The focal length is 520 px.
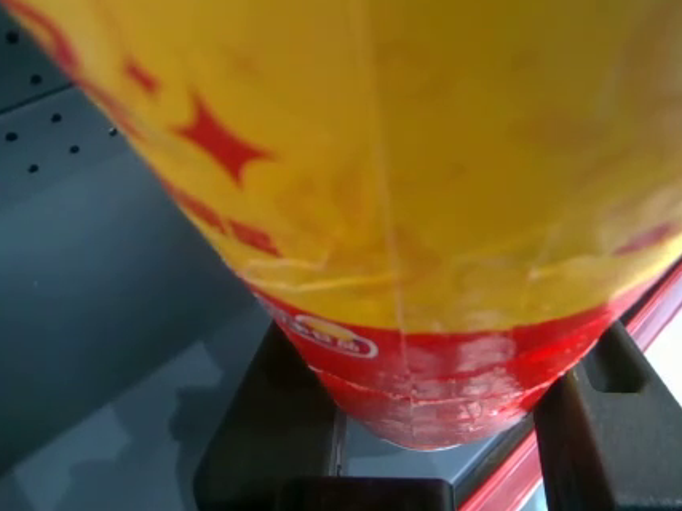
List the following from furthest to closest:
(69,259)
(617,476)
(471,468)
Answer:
(69,259) → (471,468) → (617,476)

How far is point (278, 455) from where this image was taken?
74mm

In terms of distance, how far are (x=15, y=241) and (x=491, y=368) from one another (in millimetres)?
306

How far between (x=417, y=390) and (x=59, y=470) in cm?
22.1

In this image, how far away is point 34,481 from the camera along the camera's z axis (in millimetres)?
229

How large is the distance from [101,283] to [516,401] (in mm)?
258

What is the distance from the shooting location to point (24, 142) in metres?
0.312

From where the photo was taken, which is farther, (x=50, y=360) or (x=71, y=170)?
(x=71, y=170)

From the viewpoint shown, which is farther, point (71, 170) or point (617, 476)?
point (71, 170)

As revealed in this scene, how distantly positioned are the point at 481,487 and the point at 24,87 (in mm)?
311

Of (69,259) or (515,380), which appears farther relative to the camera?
(69,259)

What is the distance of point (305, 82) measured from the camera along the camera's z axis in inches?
1.38

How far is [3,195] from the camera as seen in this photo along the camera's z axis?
31.7 cm

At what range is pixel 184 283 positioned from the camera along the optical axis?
28.7cm

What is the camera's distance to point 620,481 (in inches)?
2.50

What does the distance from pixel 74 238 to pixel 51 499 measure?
0.137 metres

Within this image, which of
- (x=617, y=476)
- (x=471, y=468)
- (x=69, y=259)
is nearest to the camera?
(x=617, y=476)

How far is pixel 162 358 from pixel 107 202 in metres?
0.111

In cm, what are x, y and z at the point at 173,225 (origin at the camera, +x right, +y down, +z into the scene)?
(-9.6, -1.7, 31.0)

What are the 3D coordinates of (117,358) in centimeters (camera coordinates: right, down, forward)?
(-10.7, 5.0, 26.1)

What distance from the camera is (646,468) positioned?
65 mm

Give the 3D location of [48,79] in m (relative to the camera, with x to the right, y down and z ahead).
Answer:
(-0.159, -0.097, 0.300)

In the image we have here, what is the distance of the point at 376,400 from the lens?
0.074 meters
